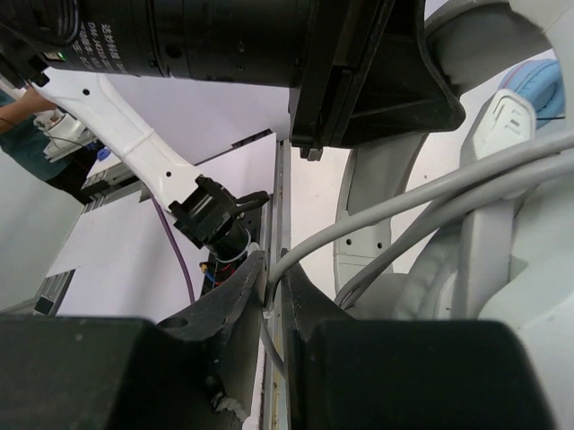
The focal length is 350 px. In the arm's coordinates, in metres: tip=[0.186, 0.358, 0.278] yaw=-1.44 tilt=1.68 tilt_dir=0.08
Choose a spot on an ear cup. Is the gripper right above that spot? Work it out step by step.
Ear cup: pixel (534, 80)
Spot straight below the gripper: (402, 427)
Error right in the image ≈ 0.243 m
Error up in the image ≈ 0.309 m
Image right, in the arm's axes = (cos(yaw), sin(yaw)) = (cos(-1.44), sin(-1.44)) = (0.130, -0.991)
Image up, in the arm's axes = (-sin(yaw), cos(yaw)) = (0.991, 0.130)
Move = error right × image right + error up × image up = 0.243 × (0.130, -0.991) + 0.309 × (0.991, 0.130) = (0.338, -0.201) m
New position = tip + move = (0.186, 0.358) + (0.338, -0.201) = (0.524, 0.157) m
Length of the move = √(0.338² + (-0.201)²) = 0.393 m
Lined up (within 0.02 m)? 0.393 ≥ 0.02, so no
